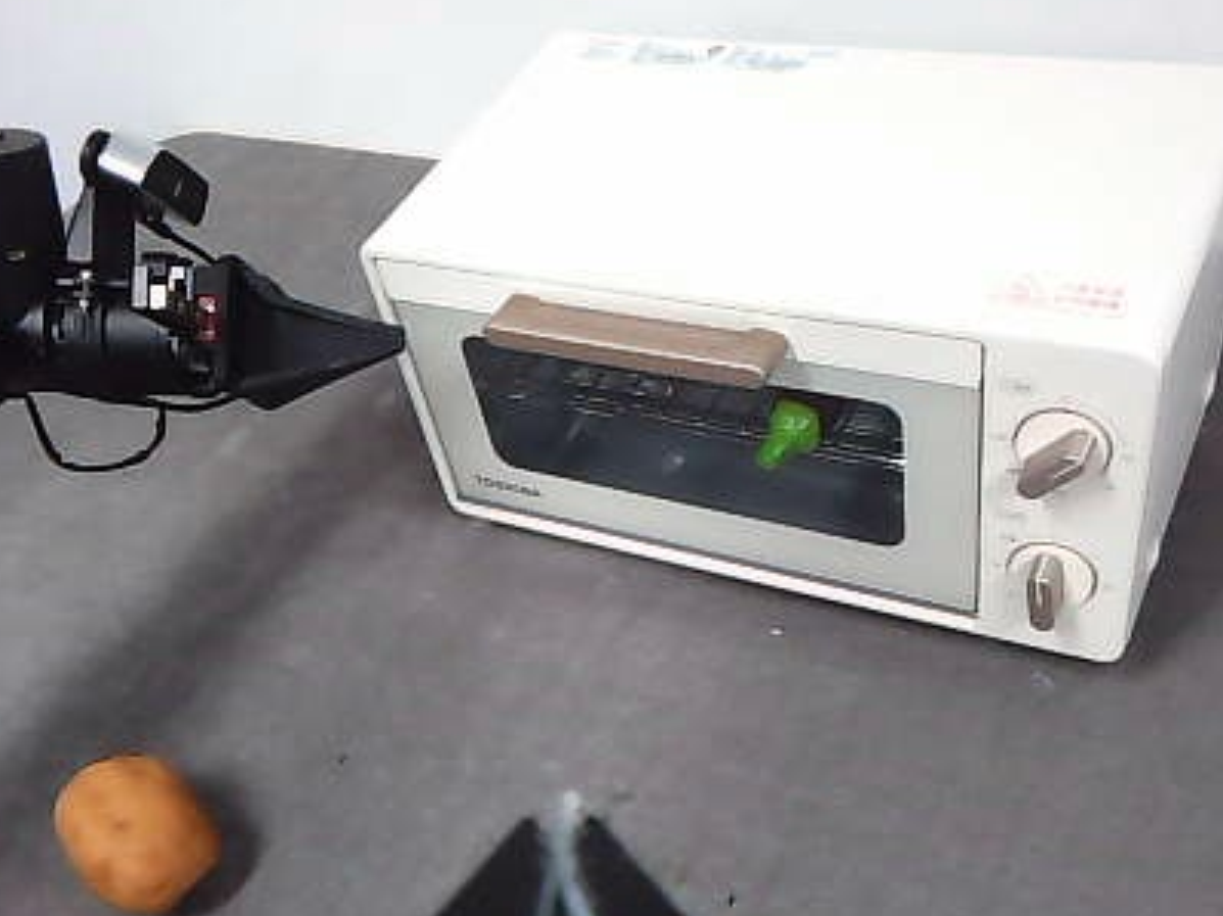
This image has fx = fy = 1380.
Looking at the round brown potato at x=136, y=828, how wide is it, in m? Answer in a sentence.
A grasp on the round brown potato at x=136, y=828 requires a jaw opening of about 0.081 m.
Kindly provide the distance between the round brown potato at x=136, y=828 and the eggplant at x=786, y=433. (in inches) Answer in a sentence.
The round brown potato at x=136, y=828 and the eggplant at x=786, y=433 sit about 13.5 in from each other.
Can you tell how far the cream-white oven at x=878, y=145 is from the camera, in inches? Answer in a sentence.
Measured from the camera, the cream-white oven at x=878, y=145 is 24.7 in away.
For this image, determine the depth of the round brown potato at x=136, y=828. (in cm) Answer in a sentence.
The round brown potato at x=136, y=828 sits 62.7 cm from the camera.
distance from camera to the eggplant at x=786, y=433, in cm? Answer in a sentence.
The distance between the lens and the eggplant at x=786, y=433 is 61.6 cm.
